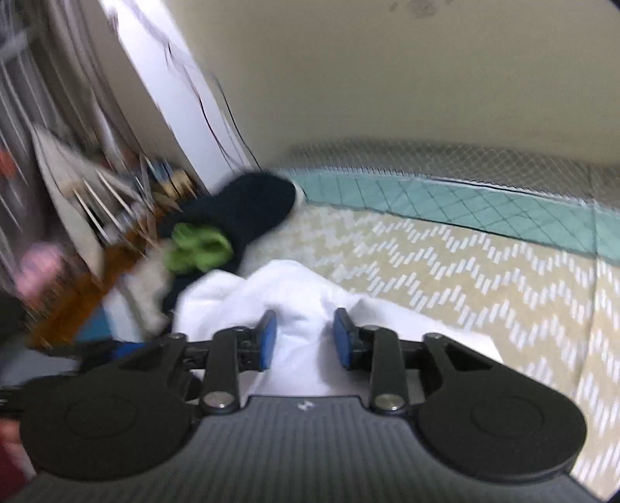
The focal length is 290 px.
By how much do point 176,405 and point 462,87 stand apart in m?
0.350

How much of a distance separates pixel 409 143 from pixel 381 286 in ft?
0.753

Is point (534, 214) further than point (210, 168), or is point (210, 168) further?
point (210, 168)

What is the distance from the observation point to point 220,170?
69.0 cm

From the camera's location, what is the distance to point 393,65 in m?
0.281

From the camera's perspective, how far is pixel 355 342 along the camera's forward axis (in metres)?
0.096

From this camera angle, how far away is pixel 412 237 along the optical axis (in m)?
0.250

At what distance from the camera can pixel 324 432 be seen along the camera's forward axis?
50 mm

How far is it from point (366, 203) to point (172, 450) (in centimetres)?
30.6

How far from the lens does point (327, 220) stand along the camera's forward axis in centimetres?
32.1

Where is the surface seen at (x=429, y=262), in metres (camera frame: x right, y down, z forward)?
(0.096, 0.003, 0.220)

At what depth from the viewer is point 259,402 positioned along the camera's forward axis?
0.060 m

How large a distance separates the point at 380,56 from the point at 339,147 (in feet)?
0.573

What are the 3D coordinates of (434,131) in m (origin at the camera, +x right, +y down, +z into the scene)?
(0.154, -0.156, 0.310)

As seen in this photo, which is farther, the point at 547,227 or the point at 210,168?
the point at 210,168

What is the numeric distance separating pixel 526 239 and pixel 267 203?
28.8 centimetres

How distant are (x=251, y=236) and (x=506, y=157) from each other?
12.50 inches

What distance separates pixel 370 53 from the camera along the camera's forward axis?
0.943 feet

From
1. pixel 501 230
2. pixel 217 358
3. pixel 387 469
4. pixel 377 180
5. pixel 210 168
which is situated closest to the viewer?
pixel 387 469

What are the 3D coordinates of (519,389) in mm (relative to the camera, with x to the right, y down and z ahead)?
(52, 33, 52)

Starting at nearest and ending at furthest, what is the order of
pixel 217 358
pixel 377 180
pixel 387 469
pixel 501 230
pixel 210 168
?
pixel 387 469
pixel 217 358
pixel 501 230
pixel 377 180
pixel 210 168

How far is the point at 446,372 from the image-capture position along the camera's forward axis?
0.067 m

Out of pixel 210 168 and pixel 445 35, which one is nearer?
pixel 445 35
